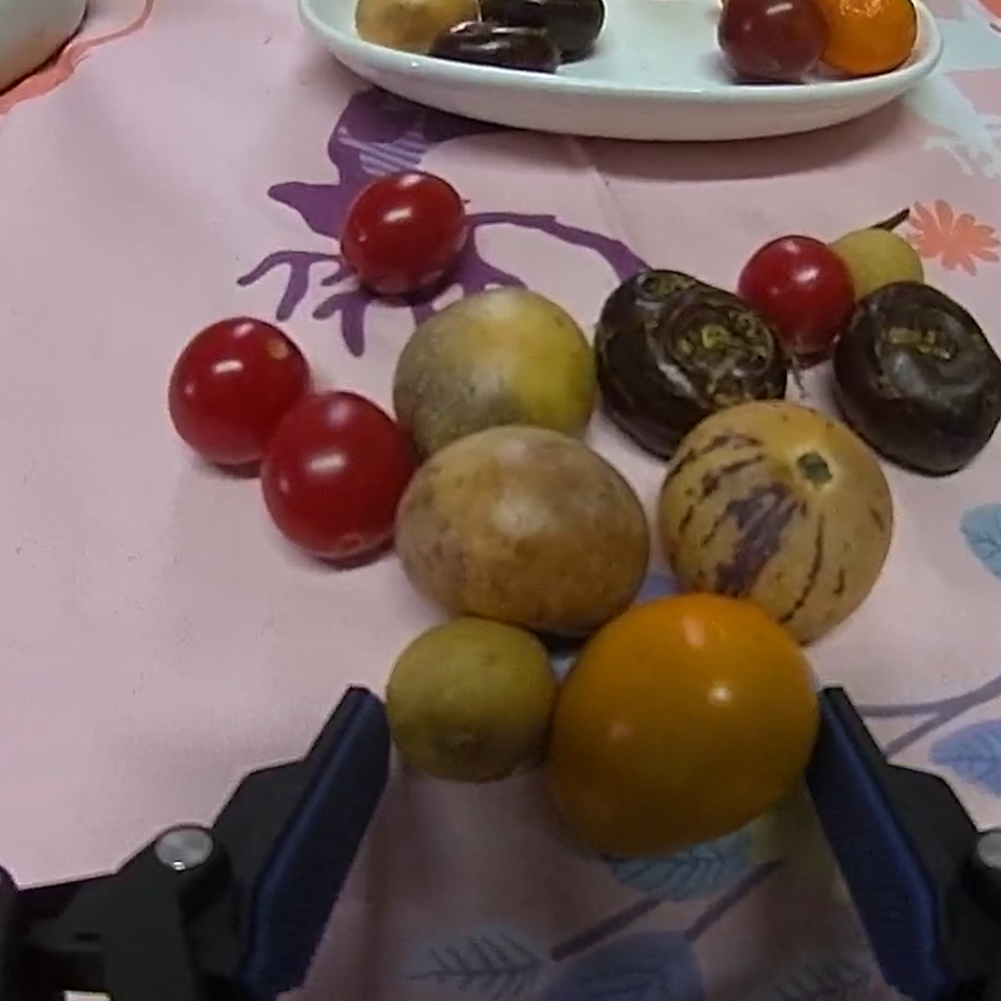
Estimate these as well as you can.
If the round orange tomato-like fruit located at [684, 724] were pushed straight away from the small yellow-green round fruit located at [471, 699], which way would it move from the camera's view, left or right?
A) left B) right
Answer: B)
In a horizontally mirrored copy of this shot, the round orange tomato-like fruit located at [684, 724] sits on which side of the brownish-yellow passion fruit located at [521, 533], right or left?
A) right B) left
Answer: B)
